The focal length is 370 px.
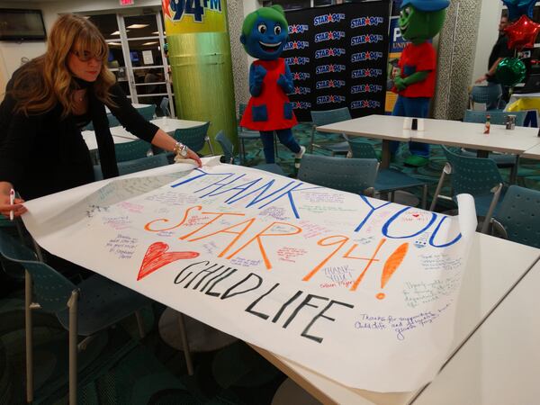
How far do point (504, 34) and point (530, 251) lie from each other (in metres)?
4.47

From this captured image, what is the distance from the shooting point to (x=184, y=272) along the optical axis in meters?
1.10

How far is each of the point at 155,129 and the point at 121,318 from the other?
39.8 inches

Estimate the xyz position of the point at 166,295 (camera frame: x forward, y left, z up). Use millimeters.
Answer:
(1000, 281, -254)

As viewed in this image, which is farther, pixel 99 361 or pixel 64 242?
pixel 99 361

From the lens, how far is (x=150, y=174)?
1.94 m

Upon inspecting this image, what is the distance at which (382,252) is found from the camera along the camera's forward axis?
1.16m

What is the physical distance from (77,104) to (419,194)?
10.4 feet

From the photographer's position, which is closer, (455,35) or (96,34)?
(96,34)

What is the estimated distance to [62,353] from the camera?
1.96 meters

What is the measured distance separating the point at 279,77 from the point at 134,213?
271cm

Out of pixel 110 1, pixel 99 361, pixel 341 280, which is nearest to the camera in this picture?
pixel 341 280

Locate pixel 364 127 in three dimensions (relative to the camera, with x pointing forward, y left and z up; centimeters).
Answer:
(342, -88, 70)

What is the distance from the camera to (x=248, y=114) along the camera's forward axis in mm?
3994

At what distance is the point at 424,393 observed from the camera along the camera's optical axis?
2.25 ft

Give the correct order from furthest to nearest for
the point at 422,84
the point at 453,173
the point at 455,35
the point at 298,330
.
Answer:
1. the point at 455,35
2. the point at 422,84
3. the point at 453,173
4. the point at 298,330

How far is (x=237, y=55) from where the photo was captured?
746 centimetres

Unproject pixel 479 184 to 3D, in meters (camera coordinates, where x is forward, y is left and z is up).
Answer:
(2.22, -1.27, 0.11)

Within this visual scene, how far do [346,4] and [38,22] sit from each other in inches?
274

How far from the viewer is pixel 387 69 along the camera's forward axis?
6.90m

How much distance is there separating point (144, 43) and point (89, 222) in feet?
27.7

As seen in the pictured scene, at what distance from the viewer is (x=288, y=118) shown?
3918 mm

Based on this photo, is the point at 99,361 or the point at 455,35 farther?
the point at 455,35
